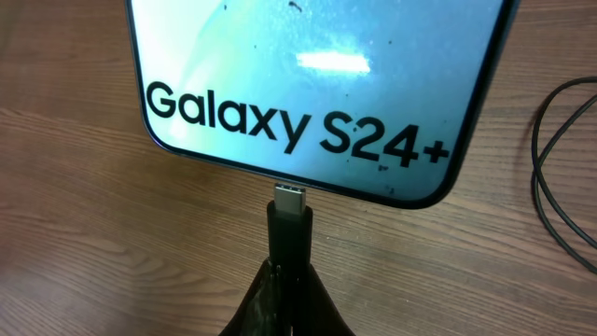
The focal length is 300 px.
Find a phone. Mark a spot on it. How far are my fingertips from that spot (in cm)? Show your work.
Where the fingertips would meet: at (295, 278), depth ≈ 9.5 cm
Phone: at (308, 85), depth ≈ 5.7 cm
Ahead = object depth − fingertip depth = 5.7 − 9.5 = -3.8 cm
Right of the fingertips ≈ 0.3 cm
Down from the fingertips ≈ -5.0 cm
Distance = √(ahead² + right² + down²) = √((-3.8)² + 0.3² + (-5.0)²) = 6.3 cm
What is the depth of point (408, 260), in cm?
31.6
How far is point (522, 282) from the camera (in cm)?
28.4
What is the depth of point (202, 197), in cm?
40.3
